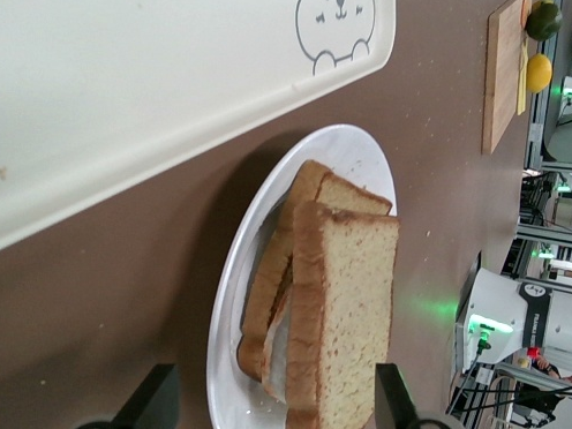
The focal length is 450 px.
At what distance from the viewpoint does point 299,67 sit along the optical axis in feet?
0.916

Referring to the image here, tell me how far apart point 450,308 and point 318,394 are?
0.612 metres

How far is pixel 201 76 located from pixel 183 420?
17.7 centimetres

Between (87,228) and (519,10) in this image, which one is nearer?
(87,228)

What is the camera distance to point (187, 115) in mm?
211

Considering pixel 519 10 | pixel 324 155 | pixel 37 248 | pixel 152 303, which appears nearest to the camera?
pixel 37 248

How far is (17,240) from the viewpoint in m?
0.154

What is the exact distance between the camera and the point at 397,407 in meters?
0.122

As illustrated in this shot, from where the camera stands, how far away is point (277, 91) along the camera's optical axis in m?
0.264

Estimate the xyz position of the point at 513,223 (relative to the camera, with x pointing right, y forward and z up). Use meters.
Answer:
(0.699, 1.336, -0.026)

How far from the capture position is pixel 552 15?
0.846 metres

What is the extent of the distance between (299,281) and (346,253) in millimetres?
35

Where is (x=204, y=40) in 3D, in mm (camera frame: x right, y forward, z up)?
(-38, 213, 83)

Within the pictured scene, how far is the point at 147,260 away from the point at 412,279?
0.417m

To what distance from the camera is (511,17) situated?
75.8 cm

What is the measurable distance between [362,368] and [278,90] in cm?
17.8

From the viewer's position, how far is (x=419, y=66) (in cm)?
46.1

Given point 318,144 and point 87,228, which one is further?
point 318,144

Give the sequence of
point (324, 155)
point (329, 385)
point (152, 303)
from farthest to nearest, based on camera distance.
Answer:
point (324, 155)
point (329, 385)
point (152, 303)

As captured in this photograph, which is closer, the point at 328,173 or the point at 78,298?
the point at 78,298

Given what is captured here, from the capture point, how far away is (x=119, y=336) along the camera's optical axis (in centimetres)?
19.9

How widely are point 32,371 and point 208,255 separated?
94 mm

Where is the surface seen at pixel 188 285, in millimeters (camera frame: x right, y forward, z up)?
(-49, 227, -36)
